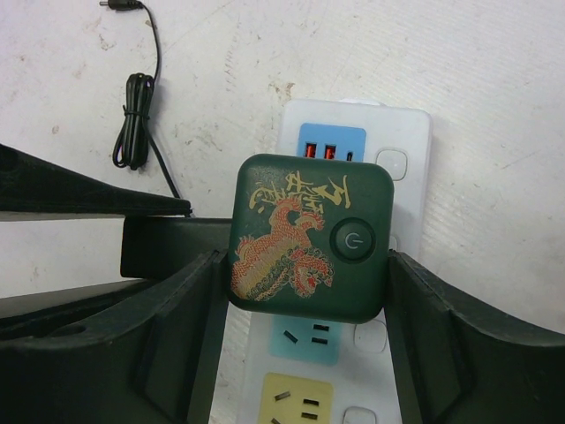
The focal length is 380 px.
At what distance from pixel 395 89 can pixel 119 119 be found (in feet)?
0.647

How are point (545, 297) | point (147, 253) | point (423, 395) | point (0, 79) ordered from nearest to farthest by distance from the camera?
point (423, 395) → point (147, 253) → point (545, 297) → point (0, 79)

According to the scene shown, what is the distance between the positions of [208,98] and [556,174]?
8.50 inches

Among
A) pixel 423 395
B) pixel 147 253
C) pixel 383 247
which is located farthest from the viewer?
pixel 147 253

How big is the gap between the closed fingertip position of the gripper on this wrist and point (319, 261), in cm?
2.0

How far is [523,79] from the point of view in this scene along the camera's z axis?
0.199 metres

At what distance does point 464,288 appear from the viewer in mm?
196

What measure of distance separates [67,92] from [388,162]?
26.2 centimetres

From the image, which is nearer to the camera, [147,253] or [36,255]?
[147,253]

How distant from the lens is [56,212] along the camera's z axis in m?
0.126

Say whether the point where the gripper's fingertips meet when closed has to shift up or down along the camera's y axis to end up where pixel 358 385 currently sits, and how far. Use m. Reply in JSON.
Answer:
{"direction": "down", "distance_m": 0.065}

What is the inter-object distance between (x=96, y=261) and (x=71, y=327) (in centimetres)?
21.9

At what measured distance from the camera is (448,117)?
210mm

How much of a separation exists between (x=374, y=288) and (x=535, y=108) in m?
0.150

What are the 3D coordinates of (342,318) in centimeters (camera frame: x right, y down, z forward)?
(2.0, 3.6, 12.8)

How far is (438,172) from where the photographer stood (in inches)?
8.20

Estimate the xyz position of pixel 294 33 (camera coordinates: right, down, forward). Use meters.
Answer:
(0.008, -0.117, 0.250)

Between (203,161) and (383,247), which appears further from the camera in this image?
(203,161)

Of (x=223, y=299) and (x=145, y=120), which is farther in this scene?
(x=145, y=120)

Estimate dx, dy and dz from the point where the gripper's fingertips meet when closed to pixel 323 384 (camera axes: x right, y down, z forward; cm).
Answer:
(1.1, 6.6, 3.5)

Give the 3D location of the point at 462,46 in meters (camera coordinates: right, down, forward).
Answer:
(0.104, -0.096, 0.212)

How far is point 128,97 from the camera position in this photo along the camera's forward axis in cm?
27.4

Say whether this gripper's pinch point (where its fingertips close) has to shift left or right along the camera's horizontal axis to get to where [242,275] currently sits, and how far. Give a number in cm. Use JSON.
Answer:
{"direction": "left", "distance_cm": 2.3}

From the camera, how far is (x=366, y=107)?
19.0cm

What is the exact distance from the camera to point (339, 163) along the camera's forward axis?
132 millimetres

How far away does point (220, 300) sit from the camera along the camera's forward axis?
0.438 ft

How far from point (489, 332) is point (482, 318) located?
12mm
